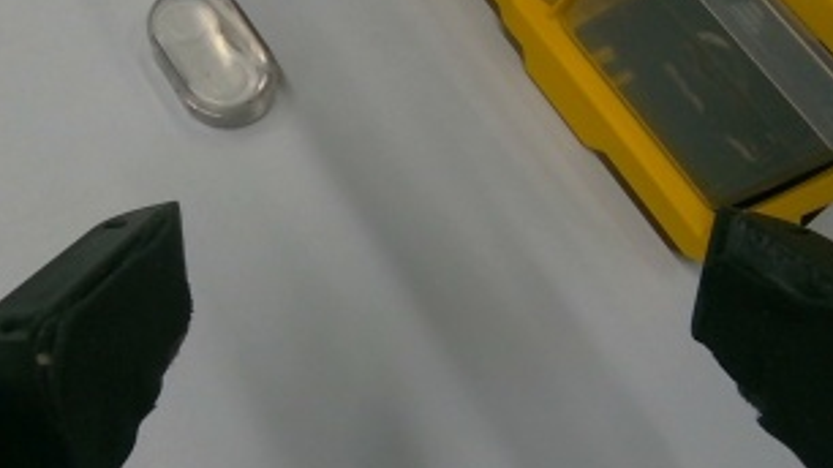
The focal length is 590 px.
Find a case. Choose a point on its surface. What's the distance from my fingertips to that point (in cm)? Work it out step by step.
Where the fingertips would meet: at (426, 235), depth ≈ 11.2 cm
Case: at (213, 53), depth ≈ 24.2 cm
Ahead = object depth - fingertip depth = 24.2 - 11.2 = 13.0 cm
Right of the fingertips ≈ -7.7 cm
Down from the fingertips ≈ -6.7 cm
Distance = √(ahead² + right² + down²) = √(13.0² + (-7.7)² + (-6.7)²) = 16.5 cm
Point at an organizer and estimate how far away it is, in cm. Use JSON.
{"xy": [564, 39], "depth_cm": 28.0}
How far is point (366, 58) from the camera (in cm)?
28.1
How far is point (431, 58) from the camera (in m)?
0.290
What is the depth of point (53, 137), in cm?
23.2
